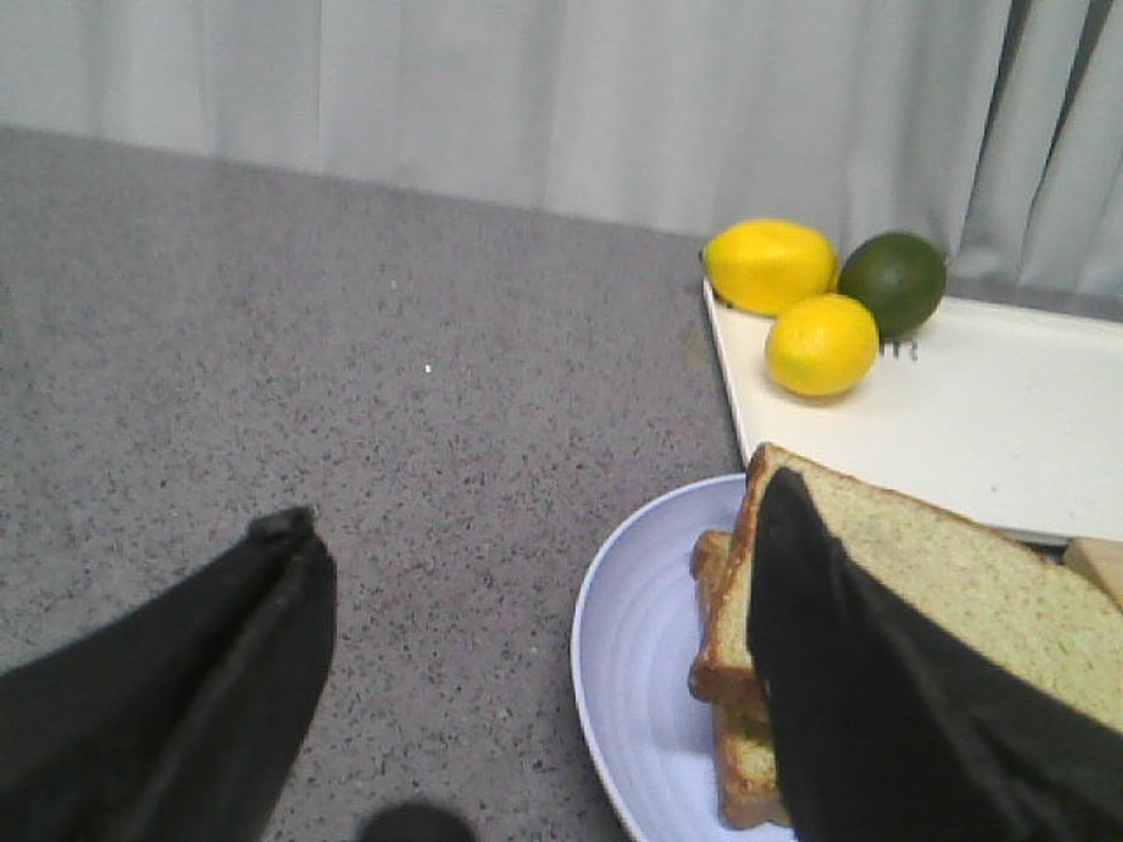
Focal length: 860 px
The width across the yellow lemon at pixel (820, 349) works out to 0.062 metres.
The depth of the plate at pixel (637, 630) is 0.327 metres.
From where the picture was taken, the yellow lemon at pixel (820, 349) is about 0.475 metres away.
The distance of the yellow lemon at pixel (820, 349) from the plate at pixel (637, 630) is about 0.218 metres.
